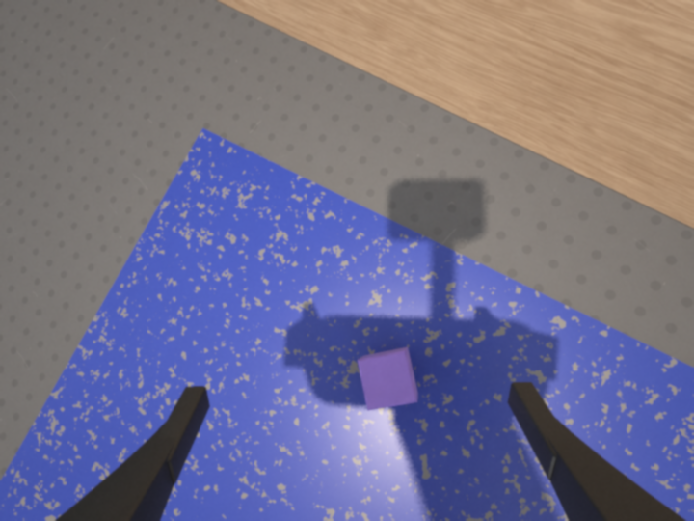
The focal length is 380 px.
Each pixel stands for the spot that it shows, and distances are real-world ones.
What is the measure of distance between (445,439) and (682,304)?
170 millimetres

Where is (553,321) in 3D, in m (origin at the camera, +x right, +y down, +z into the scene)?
(0.135, 0.040, 0.251)

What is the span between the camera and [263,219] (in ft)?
0.988

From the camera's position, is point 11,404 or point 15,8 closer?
point 11,404

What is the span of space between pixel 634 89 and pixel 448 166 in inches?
10.28

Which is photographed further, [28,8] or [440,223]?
[28,8]

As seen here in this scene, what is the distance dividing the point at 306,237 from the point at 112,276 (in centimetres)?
17.0

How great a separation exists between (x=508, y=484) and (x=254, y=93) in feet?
1.120

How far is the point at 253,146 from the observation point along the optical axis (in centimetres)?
31.4

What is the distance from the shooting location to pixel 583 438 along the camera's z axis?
0.780ft

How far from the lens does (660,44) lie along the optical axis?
13.06 inches

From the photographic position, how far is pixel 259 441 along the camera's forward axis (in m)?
0.275

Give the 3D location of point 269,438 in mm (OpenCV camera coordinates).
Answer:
(-55, 127, 274)

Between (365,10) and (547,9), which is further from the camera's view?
(365,10)

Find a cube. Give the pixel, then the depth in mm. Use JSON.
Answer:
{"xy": [387, 379], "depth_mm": 235}

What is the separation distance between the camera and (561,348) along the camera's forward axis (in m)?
0.248

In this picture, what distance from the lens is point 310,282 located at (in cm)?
28.6

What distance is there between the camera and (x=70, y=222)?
337mm
